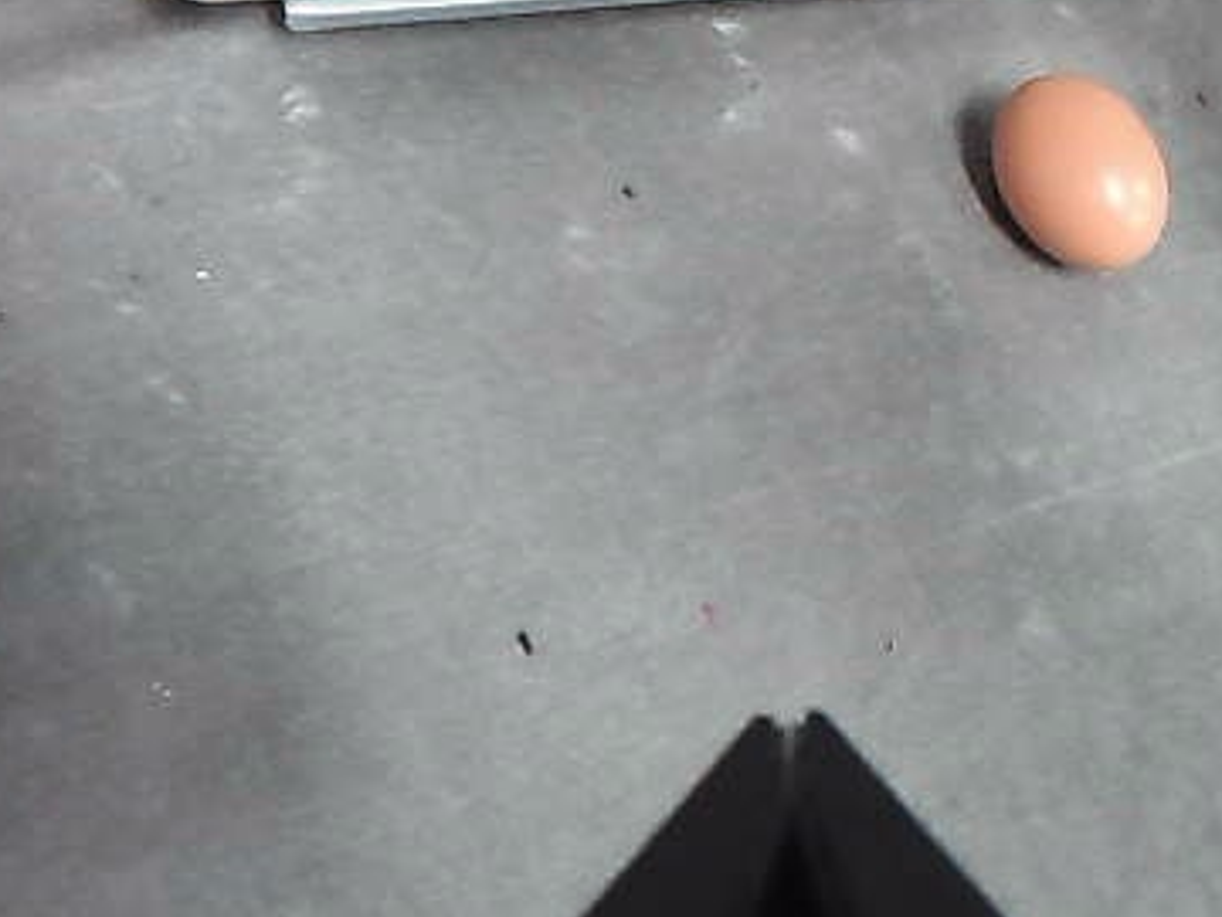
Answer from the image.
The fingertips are 19.4 centimeters off the work surface.
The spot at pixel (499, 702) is 0.0 centimeters above the work surface.
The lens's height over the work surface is 30.4 centimeters.
